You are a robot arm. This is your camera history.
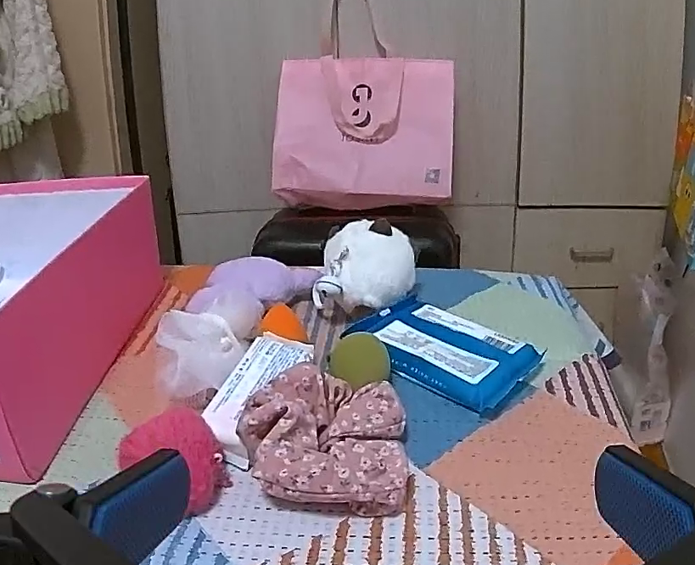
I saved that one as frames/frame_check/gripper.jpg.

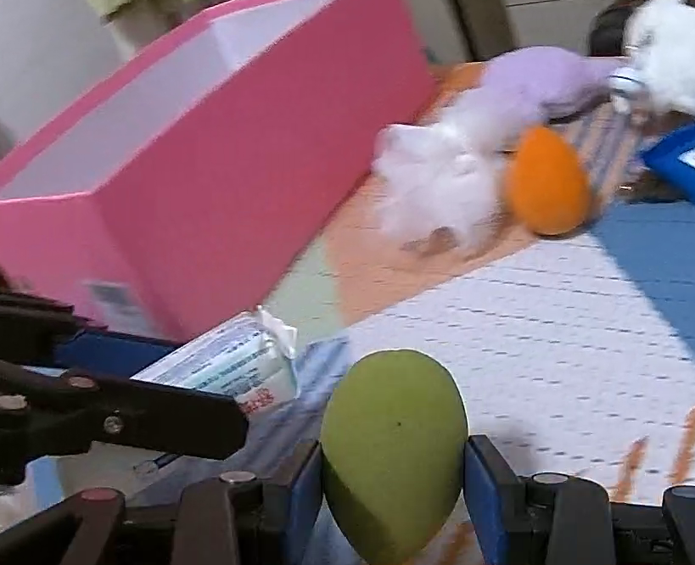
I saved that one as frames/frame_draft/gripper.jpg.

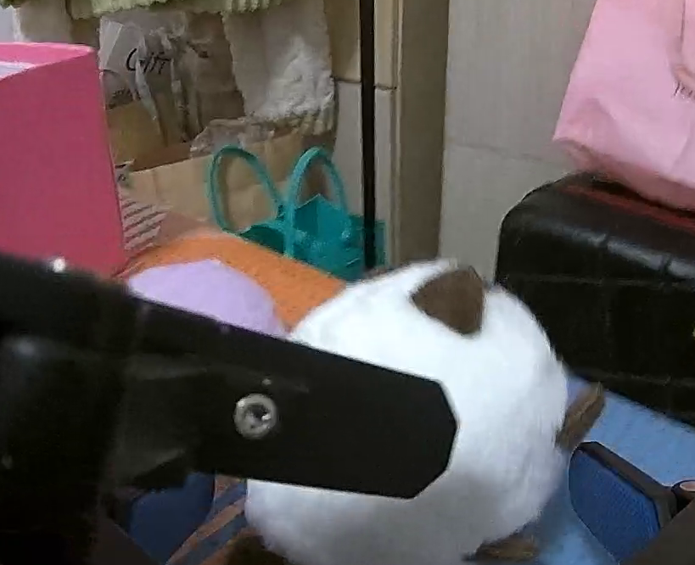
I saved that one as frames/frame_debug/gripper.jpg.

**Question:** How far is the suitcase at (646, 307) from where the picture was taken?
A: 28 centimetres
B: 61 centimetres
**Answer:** B

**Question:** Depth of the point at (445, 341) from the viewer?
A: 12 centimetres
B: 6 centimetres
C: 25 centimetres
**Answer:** A

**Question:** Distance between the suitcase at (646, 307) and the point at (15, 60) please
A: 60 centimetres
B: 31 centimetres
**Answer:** A

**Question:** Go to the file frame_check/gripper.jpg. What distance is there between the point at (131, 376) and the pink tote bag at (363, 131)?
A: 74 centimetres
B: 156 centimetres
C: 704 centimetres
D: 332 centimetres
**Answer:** A

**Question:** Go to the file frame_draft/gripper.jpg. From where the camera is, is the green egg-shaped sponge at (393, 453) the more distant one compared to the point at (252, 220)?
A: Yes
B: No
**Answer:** B

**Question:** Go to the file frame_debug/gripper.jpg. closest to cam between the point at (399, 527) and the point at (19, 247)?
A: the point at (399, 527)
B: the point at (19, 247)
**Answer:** A

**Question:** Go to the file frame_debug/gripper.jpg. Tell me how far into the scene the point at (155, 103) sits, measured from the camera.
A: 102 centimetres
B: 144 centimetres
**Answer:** B

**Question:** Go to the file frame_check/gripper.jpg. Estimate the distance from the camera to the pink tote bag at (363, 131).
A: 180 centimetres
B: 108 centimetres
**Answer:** B

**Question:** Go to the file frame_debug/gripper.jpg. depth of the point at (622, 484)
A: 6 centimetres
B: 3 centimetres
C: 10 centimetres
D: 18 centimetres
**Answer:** C

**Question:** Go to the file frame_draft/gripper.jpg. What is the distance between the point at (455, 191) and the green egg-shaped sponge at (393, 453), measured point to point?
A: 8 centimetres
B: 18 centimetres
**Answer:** B

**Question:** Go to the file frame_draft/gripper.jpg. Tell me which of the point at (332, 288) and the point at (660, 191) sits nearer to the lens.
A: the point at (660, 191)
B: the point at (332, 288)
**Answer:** A

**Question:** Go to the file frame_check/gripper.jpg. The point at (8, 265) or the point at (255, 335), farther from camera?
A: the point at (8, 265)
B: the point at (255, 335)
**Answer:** A

